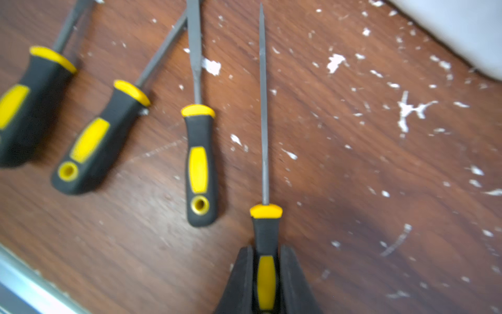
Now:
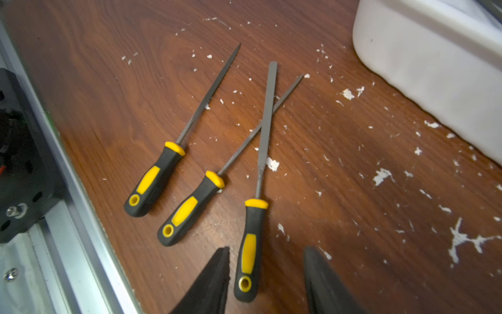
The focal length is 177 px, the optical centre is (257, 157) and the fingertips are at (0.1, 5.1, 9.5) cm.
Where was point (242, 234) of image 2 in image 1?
[186, 152]
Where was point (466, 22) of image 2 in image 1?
out of view
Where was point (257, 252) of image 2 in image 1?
[210, 168]
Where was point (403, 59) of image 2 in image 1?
out of view
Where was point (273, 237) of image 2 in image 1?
[227, 152]
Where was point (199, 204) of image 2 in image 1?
[114, 129]
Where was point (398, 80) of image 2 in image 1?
out of view
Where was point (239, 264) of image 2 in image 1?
[188, 185]
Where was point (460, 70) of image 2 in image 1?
out of view
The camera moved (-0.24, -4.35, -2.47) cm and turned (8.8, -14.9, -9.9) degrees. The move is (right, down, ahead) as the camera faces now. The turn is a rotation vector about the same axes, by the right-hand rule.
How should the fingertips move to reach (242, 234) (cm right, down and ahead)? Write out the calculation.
Same point in image 1: (186, 152)
Lens distortion: small, but non-square pixels can throw off triangulation
Depth ≈ 13.7 cm
Right of the camera ≈ -1.2 cm
Down from the camera ≈ 5.6 cm
Offset = (right, down, depth) − fingertips = (-1.2, 5.6, 13.7) − (0.1, 5.1, 9.5) = (-1.3, 0.5, 4.2) cm
Between the fingers? no
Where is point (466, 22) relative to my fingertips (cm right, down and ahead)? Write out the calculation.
Same point in image 1: out of view, so can't triangulate
Depth ≈ 8.4 cm
Right of the camera ≈ 10.0 cm
Down from the camera ≈ -6.1 cm
Offset = (right, down, depth) − fingertips = (10.0, -6.1, 8.4) − (0.1, 5.1, 9.5) = (9.9, -11.2, -1.1) cm
Between the fingers? no
